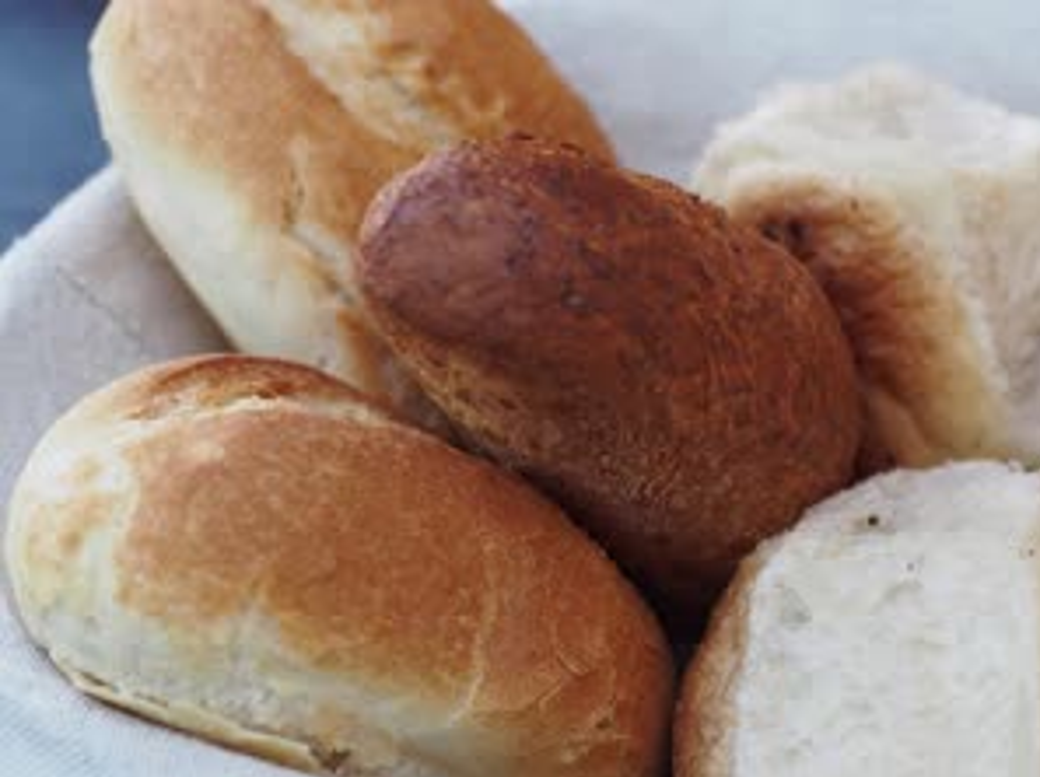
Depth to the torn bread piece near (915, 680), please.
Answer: approximately 433 mm
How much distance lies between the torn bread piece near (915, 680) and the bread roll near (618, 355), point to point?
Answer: approximately 65 mm
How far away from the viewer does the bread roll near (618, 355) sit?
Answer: approximately 432 mm
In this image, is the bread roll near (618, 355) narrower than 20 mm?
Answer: nope
